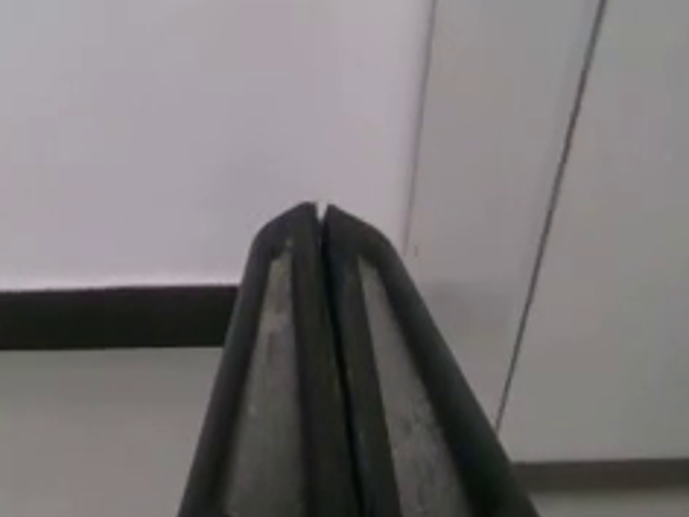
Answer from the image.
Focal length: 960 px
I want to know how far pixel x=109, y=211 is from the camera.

646 millimetres

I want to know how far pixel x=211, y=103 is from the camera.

613 millimetres

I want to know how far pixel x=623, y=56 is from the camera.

387 millimetres

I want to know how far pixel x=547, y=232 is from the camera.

438 millimetres

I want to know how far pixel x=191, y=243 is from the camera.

673 millimetres

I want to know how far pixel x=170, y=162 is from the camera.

632 millimetres

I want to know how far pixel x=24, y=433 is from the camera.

646 millimetres

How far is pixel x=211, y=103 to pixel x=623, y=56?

300 millimetres

